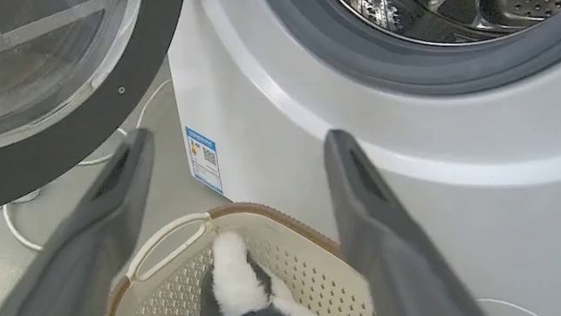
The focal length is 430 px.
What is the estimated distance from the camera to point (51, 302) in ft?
0.22

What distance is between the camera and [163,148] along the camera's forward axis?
84.2cm

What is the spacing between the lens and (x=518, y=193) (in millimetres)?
371

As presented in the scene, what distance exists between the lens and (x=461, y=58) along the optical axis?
363mm

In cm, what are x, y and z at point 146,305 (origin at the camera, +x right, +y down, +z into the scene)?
(-14.9, 16.3, 47.7)

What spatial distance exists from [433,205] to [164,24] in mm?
335

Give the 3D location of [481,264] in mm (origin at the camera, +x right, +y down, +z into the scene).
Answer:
(187, 98, 436)

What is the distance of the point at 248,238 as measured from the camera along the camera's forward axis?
0.54 m

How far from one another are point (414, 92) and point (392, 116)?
0.117ft

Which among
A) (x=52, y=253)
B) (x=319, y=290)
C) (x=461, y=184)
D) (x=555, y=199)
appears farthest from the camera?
(x=319, y=290)

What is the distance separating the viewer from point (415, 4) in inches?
28.49

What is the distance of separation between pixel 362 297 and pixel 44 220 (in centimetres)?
54.5

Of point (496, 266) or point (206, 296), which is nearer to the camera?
point (496, 266)

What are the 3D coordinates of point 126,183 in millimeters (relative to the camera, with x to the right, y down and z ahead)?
(-33, 6, 90)

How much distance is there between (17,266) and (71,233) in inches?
27.07

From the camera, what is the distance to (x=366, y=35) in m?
0.43

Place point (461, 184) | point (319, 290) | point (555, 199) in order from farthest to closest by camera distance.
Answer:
1. point (319, 290)
2. point (461, 184)
3. point (555, 199)

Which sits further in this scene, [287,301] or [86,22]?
[287,301]

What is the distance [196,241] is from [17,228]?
399mm

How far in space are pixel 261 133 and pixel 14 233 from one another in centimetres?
47.5

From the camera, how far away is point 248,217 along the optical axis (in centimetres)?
52.0

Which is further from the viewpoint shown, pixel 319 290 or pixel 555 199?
pixel 319 290

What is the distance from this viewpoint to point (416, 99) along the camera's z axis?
1.324 ft
